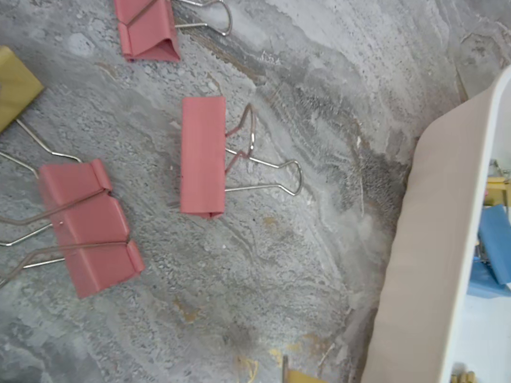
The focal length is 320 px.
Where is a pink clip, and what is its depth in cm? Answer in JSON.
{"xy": [93, 221], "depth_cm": 13.1}
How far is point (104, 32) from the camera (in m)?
0.152
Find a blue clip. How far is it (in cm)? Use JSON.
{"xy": [496, 231], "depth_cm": 22.3}
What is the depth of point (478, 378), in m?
0.230
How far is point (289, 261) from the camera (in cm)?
18.0
